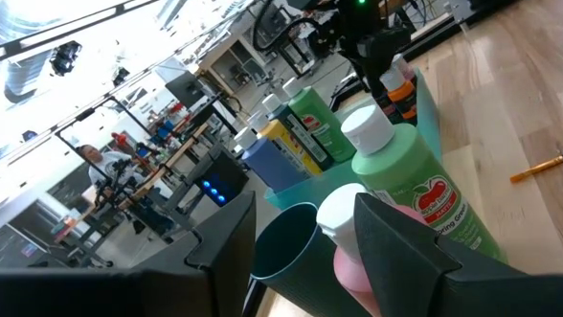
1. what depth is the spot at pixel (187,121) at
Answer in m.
About 3.316 meters.
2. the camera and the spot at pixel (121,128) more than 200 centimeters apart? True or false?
True.
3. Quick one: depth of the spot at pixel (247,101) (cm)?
About 483.9 centimeters.
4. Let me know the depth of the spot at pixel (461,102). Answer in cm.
About 42.9 centimeters.
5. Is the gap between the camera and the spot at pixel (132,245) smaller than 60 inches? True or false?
False.
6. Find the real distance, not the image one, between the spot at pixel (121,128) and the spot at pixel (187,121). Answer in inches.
About 36.9 inches.
